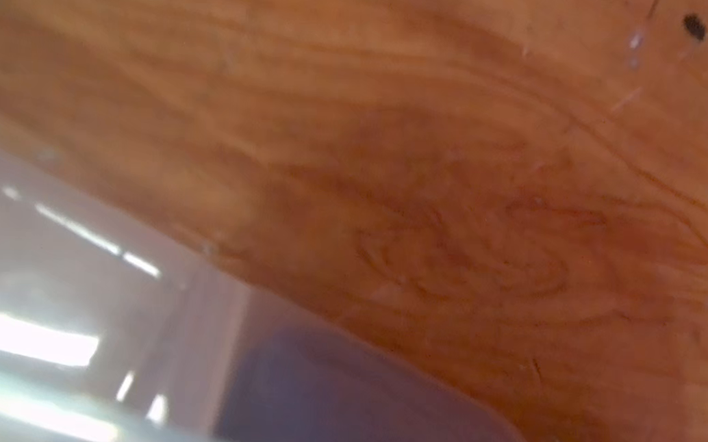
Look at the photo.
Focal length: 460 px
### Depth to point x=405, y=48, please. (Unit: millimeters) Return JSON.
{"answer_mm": 83}

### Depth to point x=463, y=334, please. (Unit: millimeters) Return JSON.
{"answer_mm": 93}

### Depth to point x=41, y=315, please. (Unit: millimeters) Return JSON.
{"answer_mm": 87}

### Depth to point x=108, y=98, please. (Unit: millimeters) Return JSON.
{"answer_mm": 81}

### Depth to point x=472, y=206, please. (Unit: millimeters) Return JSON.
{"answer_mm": 89}

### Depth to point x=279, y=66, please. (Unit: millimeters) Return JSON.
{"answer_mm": 82}

